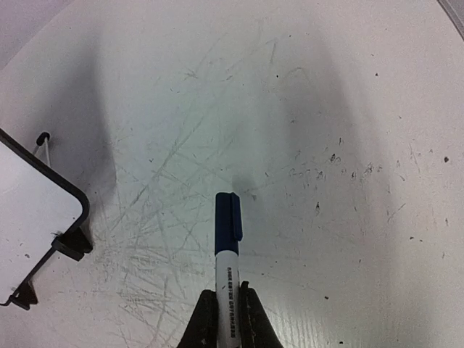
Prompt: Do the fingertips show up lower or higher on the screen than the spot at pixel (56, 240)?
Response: The fingertips are lower in the picture.

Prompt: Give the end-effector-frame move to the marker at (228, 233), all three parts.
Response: Move 0.2 centimeters left, 1.3 centimeters up and 2.8 centimeters forward.

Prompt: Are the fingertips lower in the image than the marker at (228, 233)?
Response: Yes.

